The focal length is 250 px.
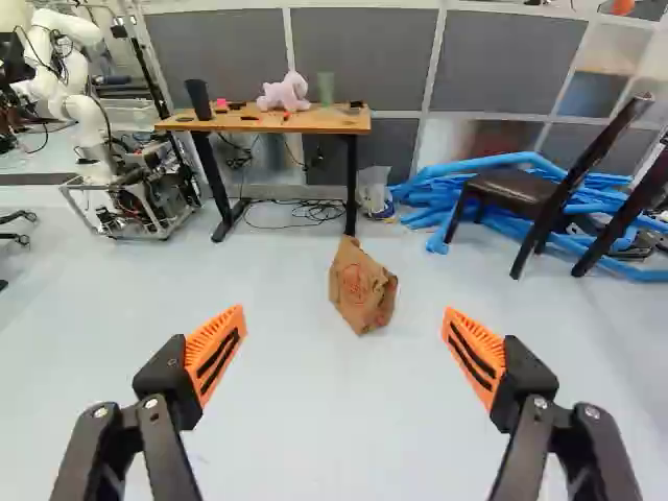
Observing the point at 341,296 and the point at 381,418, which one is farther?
the point at 341,296

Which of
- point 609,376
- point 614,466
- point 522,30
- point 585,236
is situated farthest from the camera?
point 585,236

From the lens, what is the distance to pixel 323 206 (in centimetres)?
201.8

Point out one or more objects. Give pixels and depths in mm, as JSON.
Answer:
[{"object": "floor", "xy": [281, 396], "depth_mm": 937}]

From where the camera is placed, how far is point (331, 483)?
2.465 ft

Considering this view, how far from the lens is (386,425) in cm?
86.9

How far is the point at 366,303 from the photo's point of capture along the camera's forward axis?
1.073m

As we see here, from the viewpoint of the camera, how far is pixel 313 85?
5.044ft

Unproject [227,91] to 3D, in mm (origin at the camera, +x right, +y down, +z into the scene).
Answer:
(-743, -1093, 1579)

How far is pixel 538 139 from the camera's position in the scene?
1.715 metres

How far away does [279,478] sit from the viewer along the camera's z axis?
75.7 centimetres

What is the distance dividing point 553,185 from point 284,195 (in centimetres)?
179.5

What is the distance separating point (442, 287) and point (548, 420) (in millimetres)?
1348

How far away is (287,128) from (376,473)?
1.396 meters

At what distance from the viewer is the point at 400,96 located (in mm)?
1570

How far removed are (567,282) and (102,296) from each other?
2.548 meters

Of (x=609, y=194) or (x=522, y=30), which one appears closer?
(x=522, y=30)

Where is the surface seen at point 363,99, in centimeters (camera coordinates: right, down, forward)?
(13.3, -104.3, 159.2)
